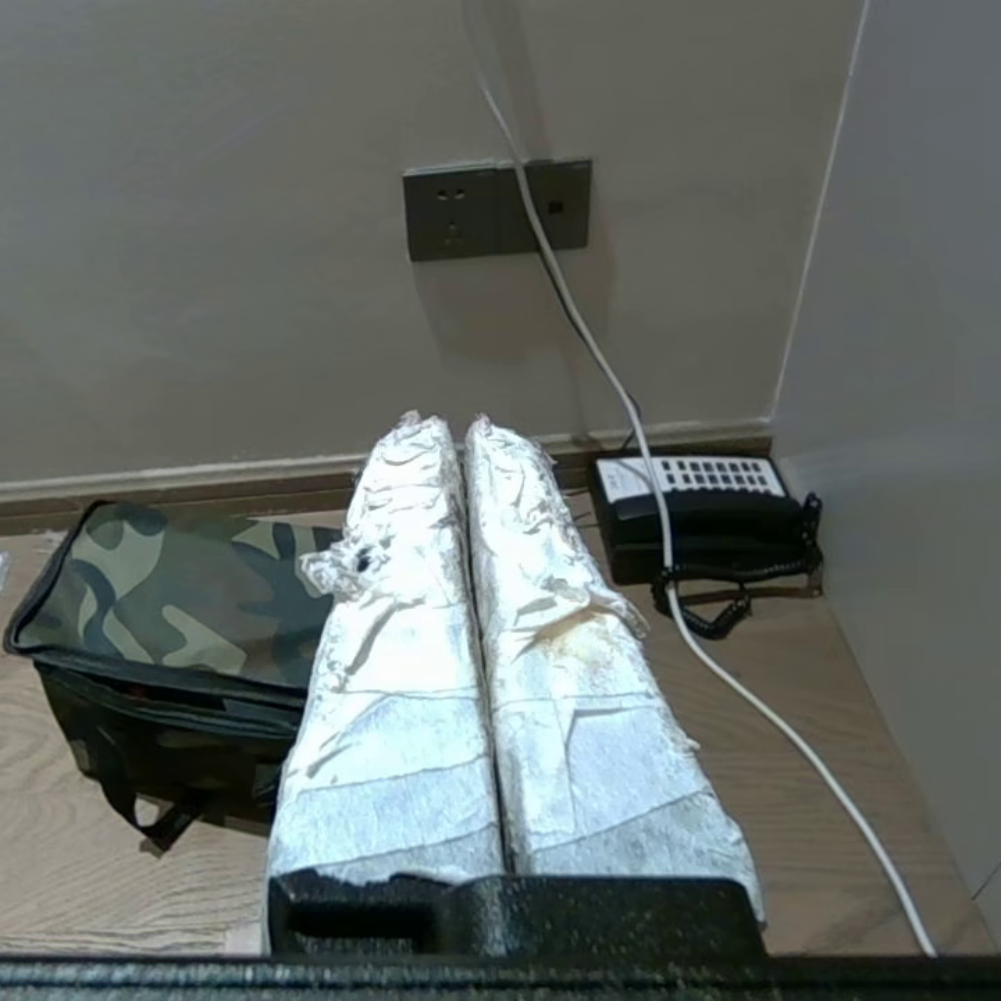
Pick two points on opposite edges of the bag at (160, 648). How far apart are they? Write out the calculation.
Real span: about 28.6 cm
Opposite edges: (116, 810), (197, 513)
Span in pixels = sqrt((197 - 116)^2 + (810 - 513)^2) = 308 px
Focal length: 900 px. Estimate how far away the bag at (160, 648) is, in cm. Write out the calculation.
Depth = focal length * real span / span in pixels = 900 * 28.6 / 308 = 83.6 cm
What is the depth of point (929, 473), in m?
0.716
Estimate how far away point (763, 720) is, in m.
0.835
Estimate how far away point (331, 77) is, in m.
0.771
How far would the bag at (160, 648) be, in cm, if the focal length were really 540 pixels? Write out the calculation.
Depth = focal length * real span / span in pixels = 540 * 28.6 / 308 = 50.1 cm
